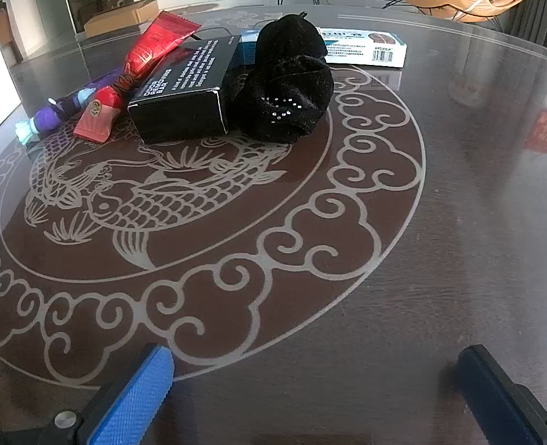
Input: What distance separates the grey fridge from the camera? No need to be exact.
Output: Grey fridge not visible
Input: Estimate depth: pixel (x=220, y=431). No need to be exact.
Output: 0.10 m
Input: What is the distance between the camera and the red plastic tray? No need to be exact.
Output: Not in the image
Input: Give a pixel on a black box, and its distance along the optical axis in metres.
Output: (x=185, y=92), 0.18 m
